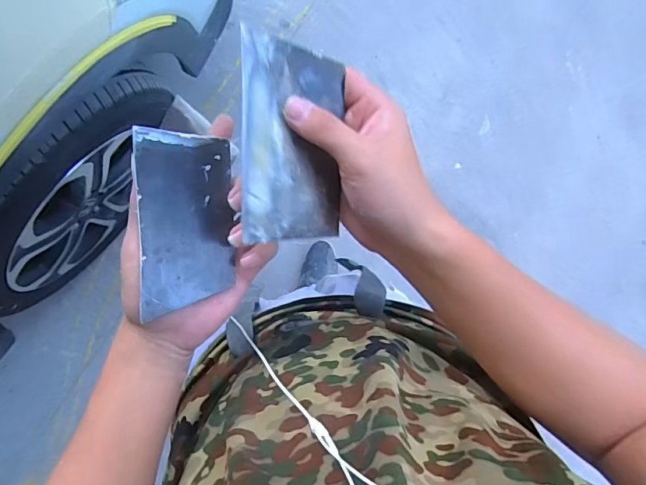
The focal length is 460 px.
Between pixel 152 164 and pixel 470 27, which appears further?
pixel 470 27

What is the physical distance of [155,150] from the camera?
0.991 feet

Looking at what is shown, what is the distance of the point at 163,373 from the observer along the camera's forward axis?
0.330 m

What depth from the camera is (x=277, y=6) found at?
1296 mm

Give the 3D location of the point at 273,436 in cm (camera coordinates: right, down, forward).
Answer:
(-3.4, 12.9, 30.2)

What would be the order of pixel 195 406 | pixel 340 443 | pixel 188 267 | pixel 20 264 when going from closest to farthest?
pixel 340 443, pixel 188 267, pixel 195 406, pixel 20 264

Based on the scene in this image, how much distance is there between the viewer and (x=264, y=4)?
1.287 metres

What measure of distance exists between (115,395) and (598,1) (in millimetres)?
1576

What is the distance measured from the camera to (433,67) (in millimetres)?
1351

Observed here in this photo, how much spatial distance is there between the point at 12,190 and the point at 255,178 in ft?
1.906

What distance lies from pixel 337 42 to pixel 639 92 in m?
0.845

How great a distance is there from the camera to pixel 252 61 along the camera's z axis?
0.293m

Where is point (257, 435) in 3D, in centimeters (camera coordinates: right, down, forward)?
(-4.6, 13.1, 30.9)

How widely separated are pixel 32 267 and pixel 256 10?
88.7 cm

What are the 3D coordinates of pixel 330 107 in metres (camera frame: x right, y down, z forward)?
(0.003, -0.092, 0.326)

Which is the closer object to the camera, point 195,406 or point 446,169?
point 195,406

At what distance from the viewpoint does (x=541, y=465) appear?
0.256 meters

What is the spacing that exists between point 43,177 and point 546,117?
128.3 cm

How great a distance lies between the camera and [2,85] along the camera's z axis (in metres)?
0.522

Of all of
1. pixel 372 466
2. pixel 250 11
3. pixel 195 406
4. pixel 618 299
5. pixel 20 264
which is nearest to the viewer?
pixel 372 466

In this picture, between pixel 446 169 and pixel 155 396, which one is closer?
pixel 155 396

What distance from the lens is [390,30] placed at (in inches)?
52.54

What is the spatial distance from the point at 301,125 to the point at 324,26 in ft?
3.749
